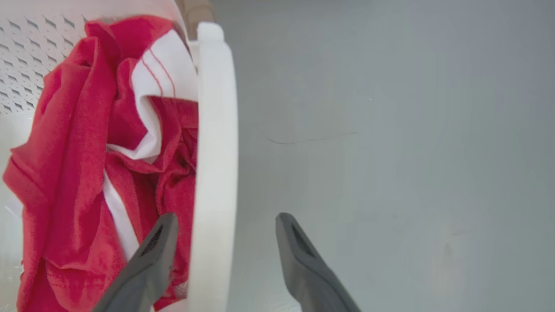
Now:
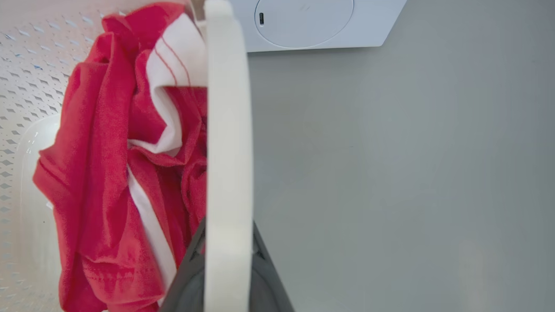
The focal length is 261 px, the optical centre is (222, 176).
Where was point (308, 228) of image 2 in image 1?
[270, 278]
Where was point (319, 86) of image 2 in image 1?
[284, 40]
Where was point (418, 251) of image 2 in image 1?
[438, 306]
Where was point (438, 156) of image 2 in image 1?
[470, 154]
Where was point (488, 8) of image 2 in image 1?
out of view
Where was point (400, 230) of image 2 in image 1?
[412, 275]
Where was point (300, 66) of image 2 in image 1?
[252, 6]
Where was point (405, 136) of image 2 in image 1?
[420, 123]
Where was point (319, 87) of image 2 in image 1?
[283, 42]
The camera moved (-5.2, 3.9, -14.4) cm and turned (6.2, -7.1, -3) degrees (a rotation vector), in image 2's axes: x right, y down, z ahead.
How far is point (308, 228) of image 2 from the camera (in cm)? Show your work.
In image 1: (270, 278)
Lens distortion: small
With the camera's turn undone = (270, 278) rotated by (-6.2, 7.1, 3) degrees = (301, 320)
Disparity in y = 320 − 228 = 92 px
Pixels from centre = 320 − 176 = 144 px
Depth = (focal length × move down − pixels from centre × move ahead) ÷ disparity = (261 × 3.9 − 144 × (-14.4)) ÷ 92 = (1017.9 − (-2073.6)) ÷ 92 = 3091.5 ÷ 92 = 33.6 cm
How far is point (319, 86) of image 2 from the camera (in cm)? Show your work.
In image 1: (284, 40)
Lens distortion: small
With the camera's turn undone = (284, 40) rotated by (-6.2, 7.1, 3) degrees = (322, 74)
Disparity in y = 74 − 86 = -12 px
Pixels from centre = 74 − 176 = -102 px
Depth = (focal length × move down − pixels from centre × move ahead) ÷ disparity = (261 × 3.9 − (-102) × (-14.4)) ÷ (-12) = (1017.9 − 1468.8) ÷ (-12) = -450.9 ÷ (-12) = 37.6 cm
